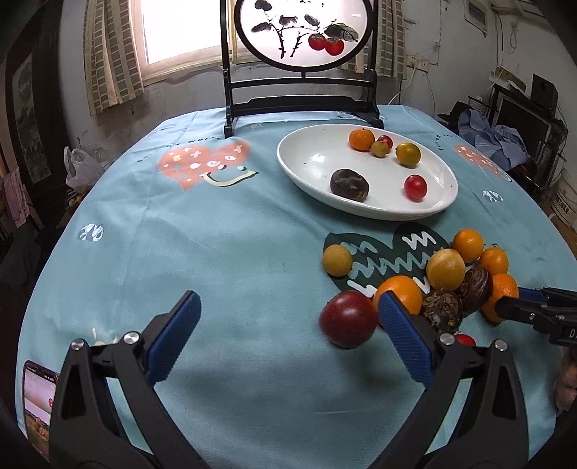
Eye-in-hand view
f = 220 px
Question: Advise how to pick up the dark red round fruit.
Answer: Grip gently around its sides

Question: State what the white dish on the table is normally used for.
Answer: Holding or serving food

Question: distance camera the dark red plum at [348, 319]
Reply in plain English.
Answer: Measured from the camera, the dark red plum at [348, 319] is 12.2 centimetres away.

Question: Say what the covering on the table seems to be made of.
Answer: Fabric or soft plastic

